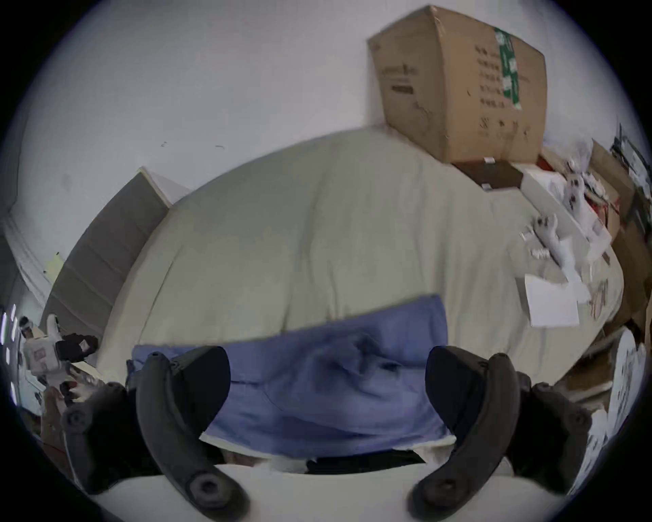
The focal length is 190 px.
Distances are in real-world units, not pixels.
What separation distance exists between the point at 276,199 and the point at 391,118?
0.74 m

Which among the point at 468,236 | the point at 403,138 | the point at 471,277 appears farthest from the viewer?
the point at 403,138

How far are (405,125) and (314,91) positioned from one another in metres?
0.48

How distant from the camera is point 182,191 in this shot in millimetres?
1023

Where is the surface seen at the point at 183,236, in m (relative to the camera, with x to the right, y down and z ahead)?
(-0.553, -0.096, 0.614)

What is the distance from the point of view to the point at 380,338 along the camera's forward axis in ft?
0.76

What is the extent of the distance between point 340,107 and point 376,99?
0.20m

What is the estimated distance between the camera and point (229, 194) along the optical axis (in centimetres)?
70.9

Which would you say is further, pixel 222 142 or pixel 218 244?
pixel 222 142

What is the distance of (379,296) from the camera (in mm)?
281

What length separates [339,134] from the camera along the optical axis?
0.84 m

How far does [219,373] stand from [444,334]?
0.834 feet

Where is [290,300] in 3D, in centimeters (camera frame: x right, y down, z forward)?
(-5.9, 6.6, 31.6)

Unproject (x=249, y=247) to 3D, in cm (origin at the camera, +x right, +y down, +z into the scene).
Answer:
(-18.4, -3.4, 43.8)

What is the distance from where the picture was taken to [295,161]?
0.72 meters

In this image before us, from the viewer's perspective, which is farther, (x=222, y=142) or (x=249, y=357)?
(x=222, y=142)

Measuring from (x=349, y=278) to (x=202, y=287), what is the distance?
1.131 feet

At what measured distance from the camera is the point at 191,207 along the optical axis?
31.69 inches

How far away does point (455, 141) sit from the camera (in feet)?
1.36

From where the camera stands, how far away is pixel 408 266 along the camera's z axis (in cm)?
29.7

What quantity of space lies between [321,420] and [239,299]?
0.849 feet

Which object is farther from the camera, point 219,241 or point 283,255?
point 219,241

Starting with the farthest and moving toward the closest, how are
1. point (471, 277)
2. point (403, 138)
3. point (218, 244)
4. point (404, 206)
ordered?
point (403, 138) > point (218, 244) > point (404, 206) > point (471, 277)
